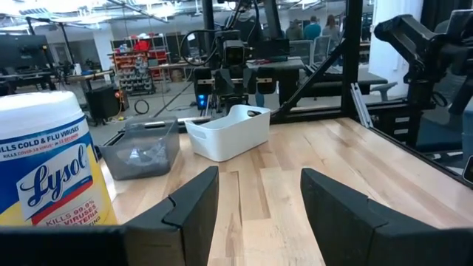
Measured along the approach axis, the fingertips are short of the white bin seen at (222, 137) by 38.5 cm.
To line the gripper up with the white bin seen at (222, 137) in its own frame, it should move 4.5 cm to the left and 12.5 cm down.
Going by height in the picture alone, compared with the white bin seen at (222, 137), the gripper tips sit lower.
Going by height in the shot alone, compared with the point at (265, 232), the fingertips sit higher.
